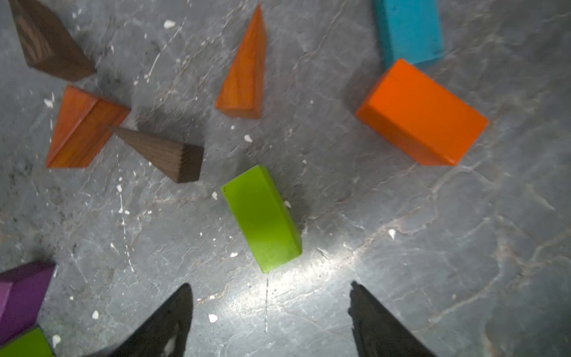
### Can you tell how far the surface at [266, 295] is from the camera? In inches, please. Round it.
6 inches

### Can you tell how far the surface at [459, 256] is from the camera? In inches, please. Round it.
6 inches

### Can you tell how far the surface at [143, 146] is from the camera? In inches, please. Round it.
5 inches

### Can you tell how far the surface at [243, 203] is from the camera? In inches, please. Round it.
5 inches

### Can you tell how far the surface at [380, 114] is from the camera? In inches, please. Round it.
5 inches

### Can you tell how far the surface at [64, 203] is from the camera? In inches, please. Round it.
7 inches

